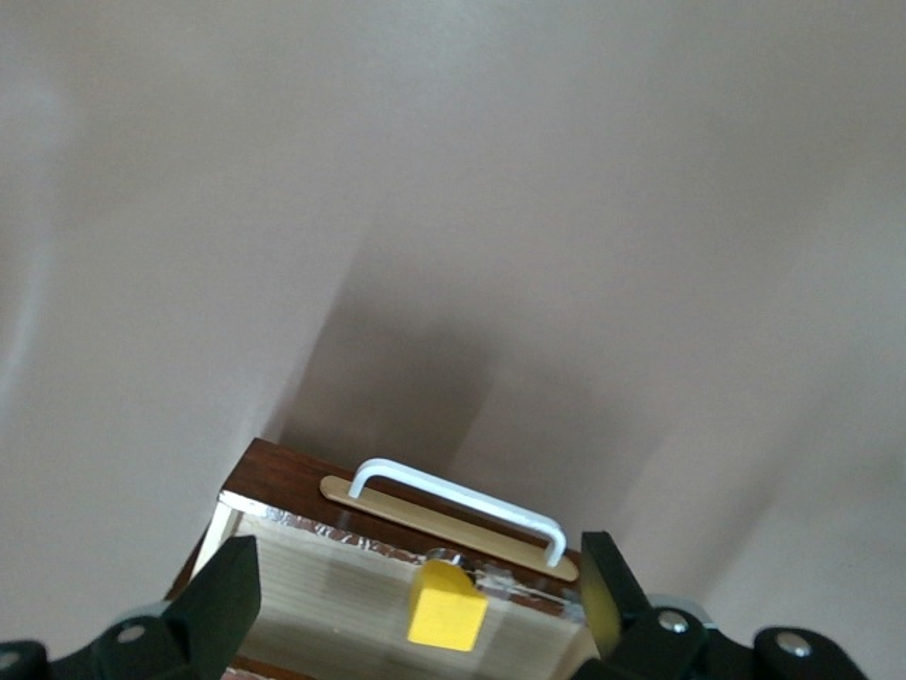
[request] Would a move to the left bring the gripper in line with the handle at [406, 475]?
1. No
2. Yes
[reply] 2
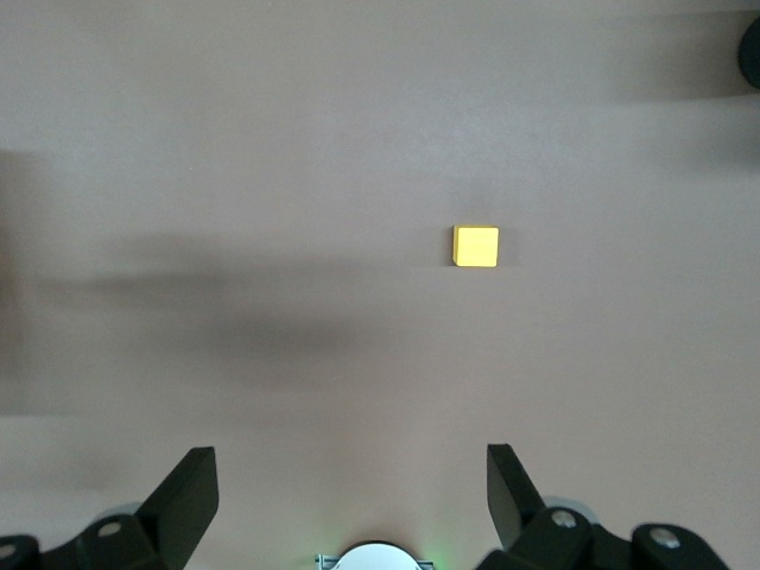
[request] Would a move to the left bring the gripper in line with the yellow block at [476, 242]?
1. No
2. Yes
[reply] 1
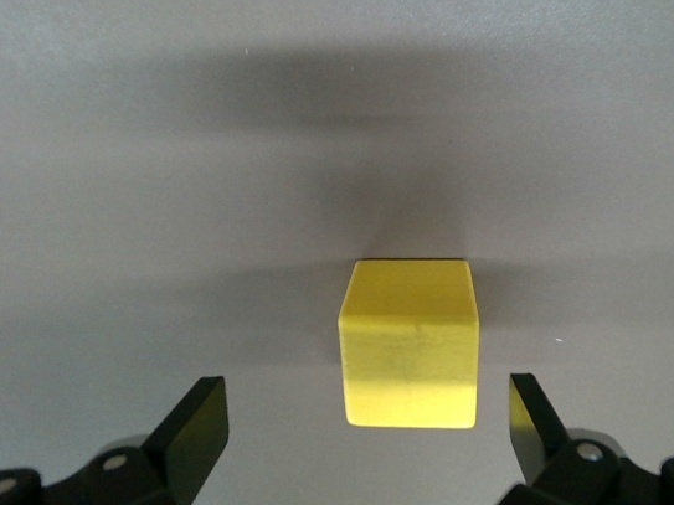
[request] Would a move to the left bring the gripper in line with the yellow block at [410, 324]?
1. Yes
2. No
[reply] 2
